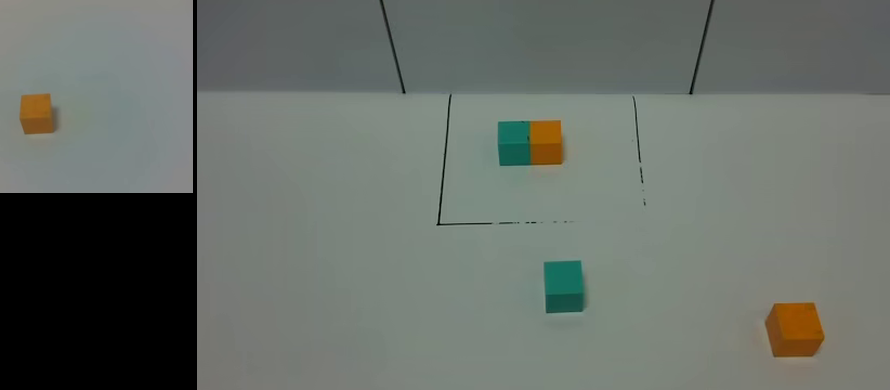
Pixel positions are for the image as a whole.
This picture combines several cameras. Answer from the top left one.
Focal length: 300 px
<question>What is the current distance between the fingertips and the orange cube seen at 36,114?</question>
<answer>264mm.</answer>
